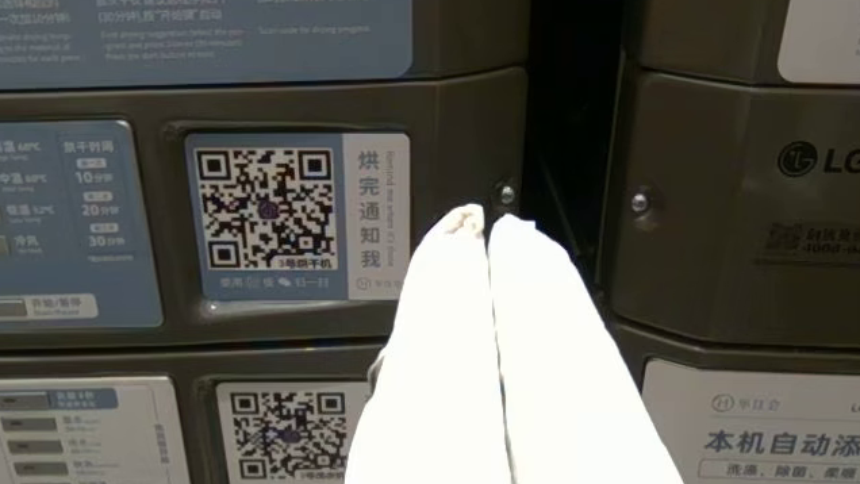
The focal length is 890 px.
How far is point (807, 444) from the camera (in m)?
0.47
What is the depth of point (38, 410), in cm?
46.2
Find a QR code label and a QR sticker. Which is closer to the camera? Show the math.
QR code label: pixel (287, 423), depth ≈ 47.9 cm
QR sticker: pixel (269, 187), depth ≈ 40.8 cm
Compare the depths: 40.8 < 47.9
Answer: QR sticker
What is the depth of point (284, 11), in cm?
36.4
